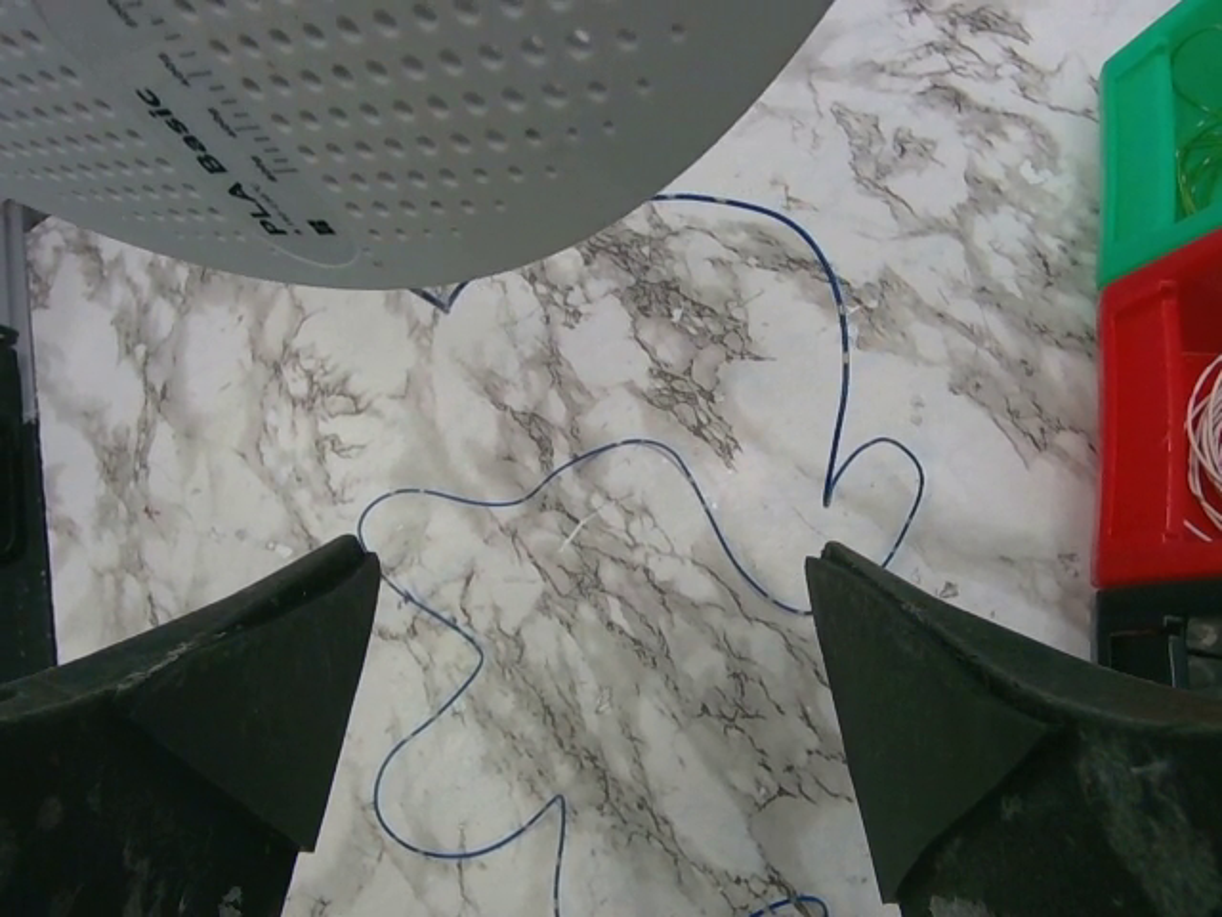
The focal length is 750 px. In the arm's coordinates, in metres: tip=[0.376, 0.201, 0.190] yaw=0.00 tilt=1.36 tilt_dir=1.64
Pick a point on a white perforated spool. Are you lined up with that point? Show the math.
White perforated spool: pixel (375, 144)
Where the gripper would land if lowered vertically: (730, 705)
Error right in the image ≈ 0.005 m (measured in the arm's xy plane; from this camera angle, the point appears left of the landing spot)
Error up in the image ≈ 0.018 m
Image right, in the arm's axes = (cos(yaw), sin(yaw)) = (cos(0.00), sin(0.00)) = (1.000, 0.000)
Image up, in the arm's axes = (-sin(yaw), cos(yaw)) = (0.000, 1.000)
Move = error right · image right + error up · image up = 0.005 · (1.000, 0.000) + 0.018 · (0.000, 1.000) = (0.005, 0.018) m
Target = tip + move = (0.376, 0.201) + (0.005, 0.018) = (0.381, 0.219) m
Length of the move = √(0.005² + 0.018²) = 0.019 m
Lined up (within 0.02 m)? 0.019 < 0.02, so yes
